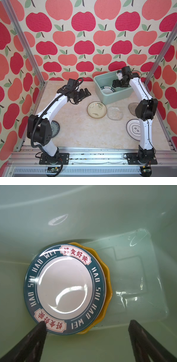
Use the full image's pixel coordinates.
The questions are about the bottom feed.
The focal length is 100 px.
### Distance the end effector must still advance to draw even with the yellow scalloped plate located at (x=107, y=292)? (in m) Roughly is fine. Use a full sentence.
Along the tool axis, the yellow scalloped plate located at (x=107, y=292) sits beyond the tool tip by 0.11 m.

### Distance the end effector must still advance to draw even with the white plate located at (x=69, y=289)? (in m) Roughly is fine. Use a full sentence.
Along the tool axis, the white plate located at (x=69, y=289) sits beyond the tool tip by 0.12 m.

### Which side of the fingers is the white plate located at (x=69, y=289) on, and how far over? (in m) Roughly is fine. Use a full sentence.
The left-right offset of the white plate located at (x=69, y=289) with respect to the end effector is 0.04 m left.

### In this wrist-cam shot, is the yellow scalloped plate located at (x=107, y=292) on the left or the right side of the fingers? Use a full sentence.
The yellow scalloped plate located at (x=107, y=292) is positioned to the gripper's right.

